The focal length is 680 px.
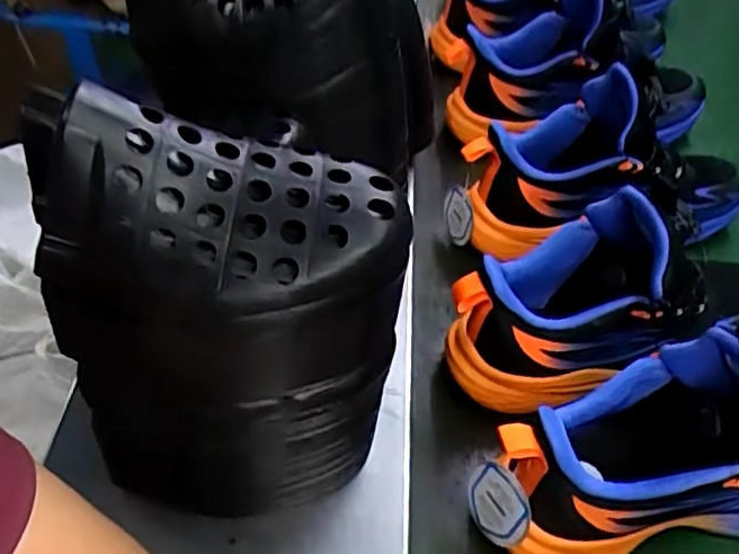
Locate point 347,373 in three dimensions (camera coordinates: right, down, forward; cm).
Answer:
(-1.1, 4.6, 32.9)

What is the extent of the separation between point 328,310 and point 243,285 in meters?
0.04

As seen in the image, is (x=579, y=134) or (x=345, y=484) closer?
(x=345, y=484)

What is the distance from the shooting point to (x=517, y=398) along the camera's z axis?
1.516ft

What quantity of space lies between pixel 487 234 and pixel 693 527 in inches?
9.94

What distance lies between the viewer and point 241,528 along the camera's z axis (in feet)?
1.33

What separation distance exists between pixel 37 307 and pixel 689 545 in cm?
71.8

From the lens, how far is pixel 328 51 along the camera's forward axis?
455 mm

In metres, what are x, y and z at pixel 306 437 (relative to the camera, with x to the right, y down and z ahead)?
(-0.033, 0.085, 0.359)

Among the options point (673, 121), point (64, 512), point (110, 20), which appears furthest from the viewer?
point (110, 20)

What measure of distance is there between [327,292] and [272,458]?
132 millimetres

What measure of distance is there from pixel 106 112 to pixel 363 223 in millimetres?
114

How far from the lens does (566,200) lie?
1.748 feet

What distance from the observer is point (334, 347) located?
30.7cm

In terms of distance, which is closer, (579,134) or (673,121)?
(579,134)

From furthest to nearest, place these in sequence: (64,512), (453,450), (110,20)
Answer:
1. (110,20)
2. (453,450)
3. (64,512)

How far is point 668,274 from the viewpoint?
0.41 metres

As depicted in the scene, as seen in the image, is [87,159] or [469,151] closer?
[87,159]

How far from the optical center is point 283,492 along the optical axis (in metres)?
0.40

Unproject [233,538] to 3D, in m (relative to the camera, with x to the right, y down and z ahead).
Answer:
(-0.080, 0.155, 0.400)

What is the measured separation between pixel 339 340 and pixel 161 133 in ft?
0.38

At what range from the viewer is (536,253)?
1.510 feet

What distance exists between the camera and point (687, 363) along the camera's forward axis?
379mm
